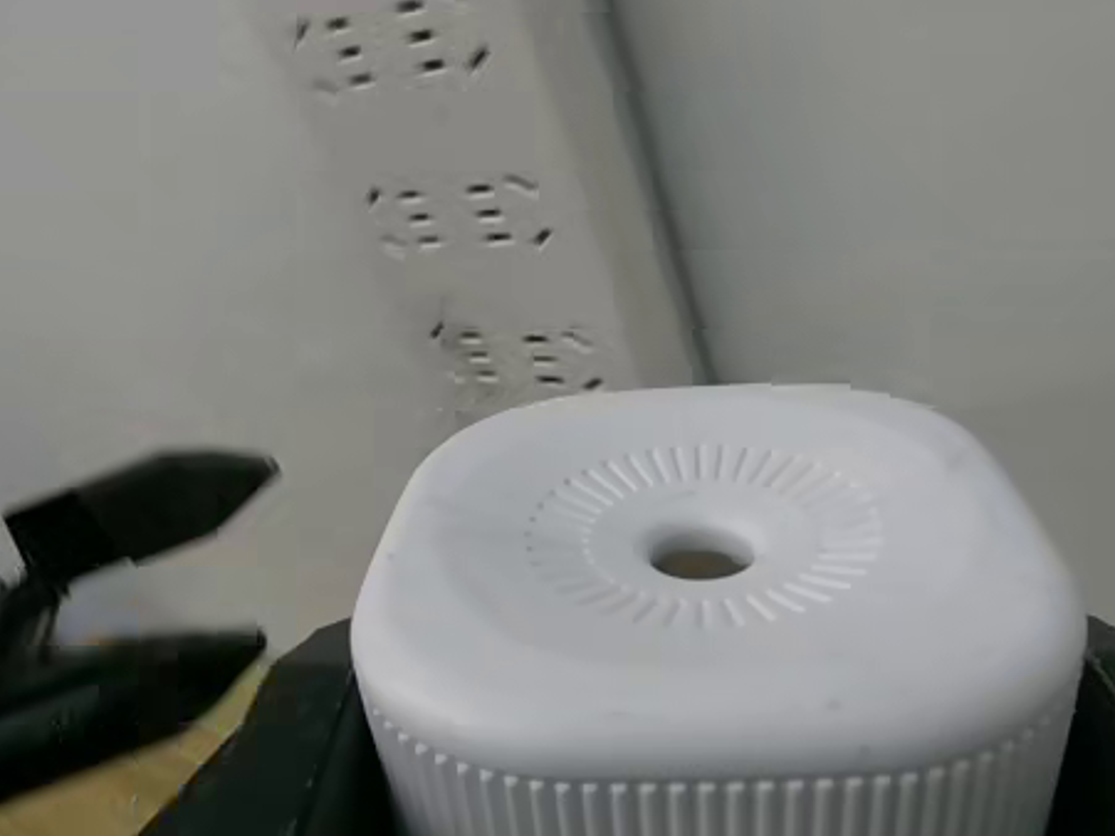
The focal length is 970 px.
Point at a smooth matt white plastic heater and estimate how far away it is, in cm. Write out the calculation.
Pixel: (720, 656)
Endpoints: (379, 746), (1061, 746)
Span in pixels = 1061 - 379 = 682 px
Physical span ≈ 4.8 cm
Distance = focal length × physical span / span in pixels = 970 × 4.8 / 682 = 6.8 cm
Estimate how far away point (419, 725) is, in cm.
6.4
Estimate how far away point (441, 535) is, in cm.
8.1
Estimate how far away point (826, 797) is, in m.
0.060
